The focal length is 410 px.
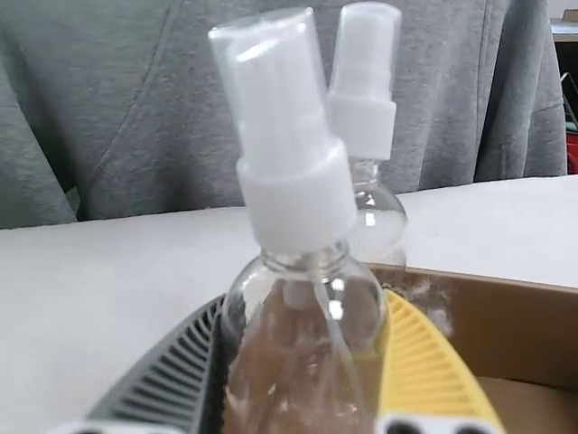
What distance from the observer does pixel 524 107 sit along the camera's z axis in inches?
14.43

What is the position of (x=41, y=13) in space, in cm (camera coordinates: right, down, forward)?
(-15.6, -13.1, 26.8)

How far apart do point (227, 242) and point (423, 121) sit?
191 millimetres

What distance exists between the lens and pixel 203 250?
0.934 feet

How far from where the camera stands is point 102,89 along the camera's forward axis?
301mm

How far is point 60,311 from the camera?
236mm

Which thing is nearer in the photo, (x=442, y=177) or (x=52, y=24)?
(x=52, y=24)

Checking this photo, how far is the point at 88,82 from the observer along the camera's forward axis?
11.71 inches

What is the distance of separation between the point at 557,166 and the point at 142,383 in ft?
1.449

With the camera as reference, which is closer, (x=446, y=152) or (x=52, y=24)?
(x=52, y=24)

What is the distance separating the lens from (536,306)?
18.1 cm

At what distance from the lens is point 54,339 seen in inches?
8.72

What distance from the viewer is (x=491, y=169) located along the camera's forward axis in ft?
1.312

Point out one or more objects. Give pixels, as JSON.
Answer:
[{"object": "capped bottle", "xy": [293, 226]}]

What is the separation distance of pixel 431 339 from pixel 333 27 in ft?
0.827

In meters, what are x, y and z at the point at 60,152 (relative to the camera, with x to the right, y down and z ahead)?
(-0.182, -0.051, 0.343)
